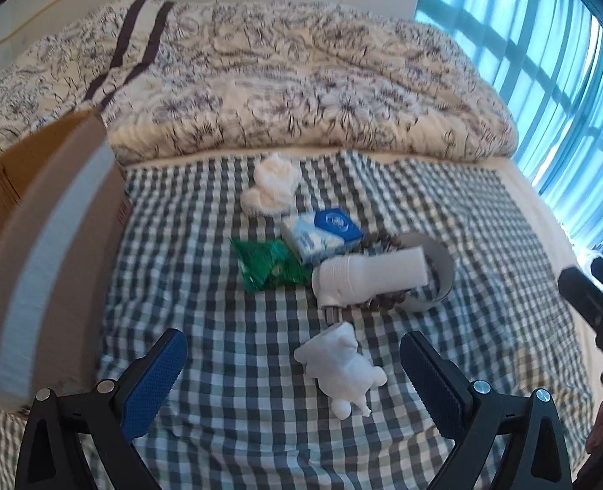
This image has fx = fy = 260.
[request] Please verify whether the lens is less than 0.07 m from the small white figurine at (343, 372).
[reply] no
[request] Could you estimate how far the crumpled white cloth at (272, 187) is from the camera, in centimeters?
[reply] The camera is 26.7 cm from the crumpled white cloth at (272, 187).
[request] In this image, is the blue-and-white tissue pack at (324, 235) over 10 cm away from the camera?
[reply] yes
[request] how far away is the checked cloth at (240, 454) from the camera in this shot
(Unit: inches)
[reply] Roughly 5.3 in from the viewpoint.
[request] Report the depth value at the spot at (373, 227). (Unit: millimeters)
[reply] Estimated at 284 mm.
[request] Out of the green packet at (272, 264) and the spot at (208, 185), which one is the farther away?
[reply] The spot at (208, 185) is the more distant one.
